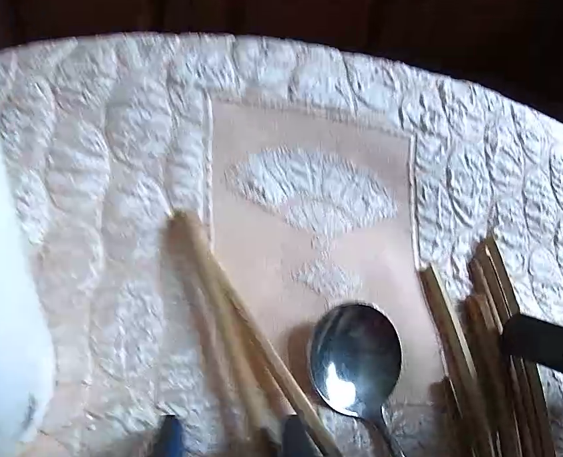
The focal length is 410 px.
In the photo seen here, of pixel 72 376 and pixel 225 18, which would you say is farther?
pixel 225 18

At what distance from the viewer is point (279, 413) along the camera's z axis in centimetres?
12.8

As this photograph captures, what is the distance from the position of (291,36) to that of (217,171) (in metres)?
0.639

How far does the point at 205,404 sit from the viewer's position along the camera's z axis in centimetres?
12.6

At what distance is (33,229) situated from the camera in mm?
156

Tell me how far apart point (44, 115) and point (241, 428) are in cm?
16.2

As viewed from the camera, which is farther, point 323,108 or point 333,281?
point 323,108

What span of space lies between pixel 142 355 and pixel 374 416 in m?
0.087

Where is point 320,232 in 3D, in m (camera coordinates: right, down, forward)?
(0.017, 0.001, 0.179)

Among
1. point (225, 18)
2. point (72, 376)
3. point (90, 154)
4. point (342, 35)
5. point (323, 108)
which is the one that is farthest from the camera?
point (342, 35)

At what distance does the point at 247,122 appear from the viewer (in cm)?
18.4

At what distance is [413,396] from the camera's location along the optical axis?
14.3 centimetres

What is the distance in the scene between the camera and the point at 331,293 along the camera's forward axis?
0.163 metres

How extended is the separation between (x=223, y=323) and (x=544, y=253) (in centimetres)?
19.1

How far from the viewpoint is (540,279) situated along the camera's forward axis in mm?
199

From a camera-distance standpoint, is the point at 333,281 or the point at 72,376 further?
the point at 333,281

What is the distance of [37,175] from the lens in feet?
0.530

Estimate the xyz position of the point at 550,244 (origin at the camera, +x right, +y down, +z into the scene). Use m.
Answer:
(0.163, -0.001, 0.210)

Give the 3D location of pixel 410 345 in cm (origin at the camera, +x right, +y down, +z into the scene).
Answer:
(5.4, 4.5, 15.7)

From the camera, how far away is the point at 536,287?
0.196 meters

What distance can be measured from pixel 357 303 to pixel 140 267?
86 mm

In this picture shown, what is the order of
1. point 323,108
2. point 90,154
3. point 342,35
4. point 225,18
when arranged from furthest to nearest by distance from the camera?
point 342,35
point 225,18
point 323,108
point 90,154

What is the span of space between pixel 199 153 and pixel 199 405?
108 millimetres
